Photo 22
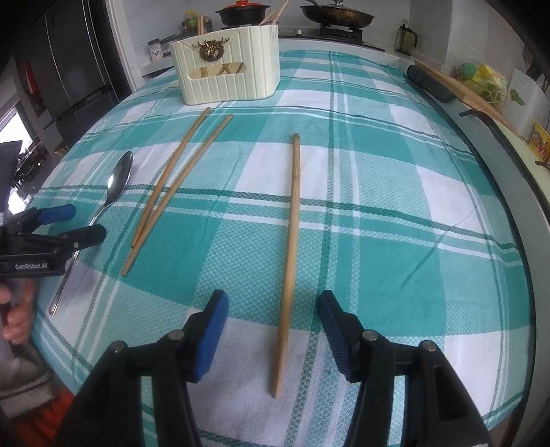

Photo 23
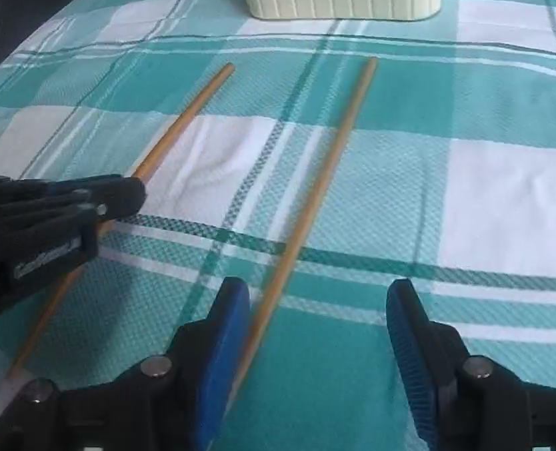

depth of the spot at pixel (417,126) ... 19.8 cm
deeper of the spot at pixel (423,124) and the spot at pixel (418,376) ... the spot at pixel (423,124)
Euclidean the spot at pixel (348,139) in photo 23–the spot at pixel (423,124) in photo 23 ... 4.1 cm
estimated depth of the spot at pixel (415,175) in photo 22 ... 17.4 cm
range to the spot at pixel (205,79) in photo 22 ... 24.6 cm
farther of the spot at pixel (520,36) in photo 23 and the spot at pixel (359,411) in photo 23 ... the spot at pixel (520,36) in photo 23
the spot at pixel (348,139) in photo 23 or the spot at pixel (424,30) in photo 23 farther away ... the spot at pixel (424,30) in photo 23
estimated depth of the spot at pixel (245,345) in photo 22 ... 11.0 cm
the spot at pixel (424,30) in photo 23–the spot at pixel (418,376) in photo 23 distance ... 24.9 cm
